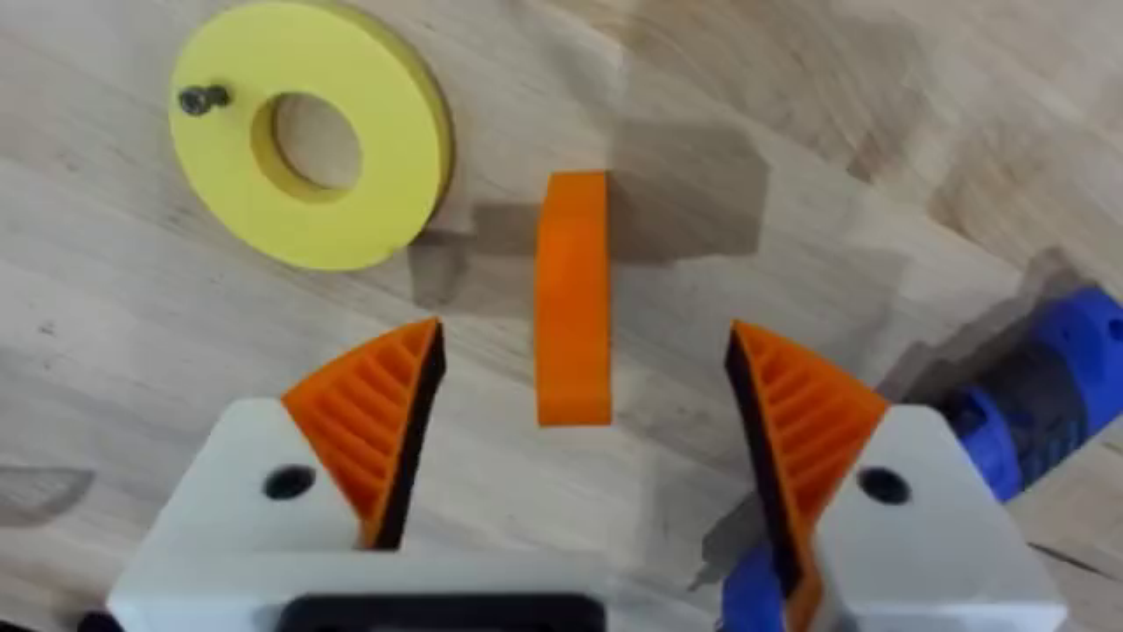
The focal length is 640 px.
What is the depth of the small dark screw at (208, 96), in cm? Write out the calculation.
True span: about 1.5 cm
Endpoints: (179, 104), (227, 92)
Apparent span = sqrt((227 - 179)^2 + (104 - 92)^2) = 49 px
Distance = focal length * true span / apparent span = 640 * 1.5 / 49 = 19.6 cm
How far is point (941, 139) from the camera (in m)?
0.214
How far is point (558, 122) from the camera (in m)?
0.218
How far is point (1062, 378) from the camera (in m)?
0.220
